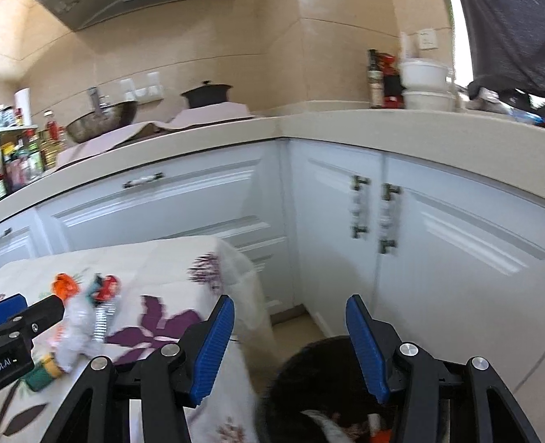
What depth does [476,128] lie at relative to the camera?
0.175 meters

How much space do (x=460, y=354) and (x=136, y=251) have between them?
1.800ft

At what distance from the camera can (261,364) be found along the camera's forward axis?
514mm

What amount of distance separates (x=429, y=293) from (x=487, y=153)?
0.236 metres

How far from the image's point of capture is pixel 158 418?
0.045 metres

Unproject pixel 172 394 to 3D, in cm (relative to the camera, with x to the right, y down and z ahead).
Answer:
(-2.9, 4.8, 5.5)

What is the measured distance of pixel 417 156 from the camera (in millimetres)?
271

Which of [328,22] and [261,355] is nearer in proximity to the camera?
[261,355]

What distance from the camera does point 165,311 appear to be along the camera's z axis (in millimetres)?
246

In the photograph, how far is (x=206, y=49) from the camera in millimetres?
994

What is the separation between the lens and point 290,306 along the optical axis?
95.2 cm

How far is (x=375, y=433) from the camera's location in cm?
29.5

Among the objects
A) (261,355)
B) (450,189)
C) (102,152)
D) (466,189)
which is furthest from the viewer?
(102,152)

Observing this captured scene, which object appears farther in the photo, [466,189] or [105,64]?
[105,64]

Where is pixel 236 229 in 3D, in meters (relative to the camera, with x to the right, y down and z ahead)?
(-0.109, 0.024, 0.767)

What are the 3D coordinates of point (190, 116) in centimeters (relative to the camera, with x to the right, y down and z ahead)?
(-26.8, -34.3, 74.8)

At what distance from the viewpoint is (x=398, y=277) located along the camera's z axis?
1.284 feet

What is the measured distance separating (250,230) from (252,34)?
100.4 cm

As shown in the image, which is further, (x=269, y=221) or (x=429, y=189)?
(x=269, y=221)

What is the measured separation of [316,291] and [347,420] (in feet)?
1.512

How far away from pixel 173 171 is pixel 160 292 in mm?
444

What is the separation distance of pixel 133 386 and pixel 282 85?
1.053 m

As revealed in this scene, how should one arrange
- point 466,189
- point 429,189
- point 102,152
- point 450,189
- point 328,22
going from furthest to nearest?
1. point 328,22
2. point 102,152
3. point 429,189
4. point 450,189
5. point 466,189
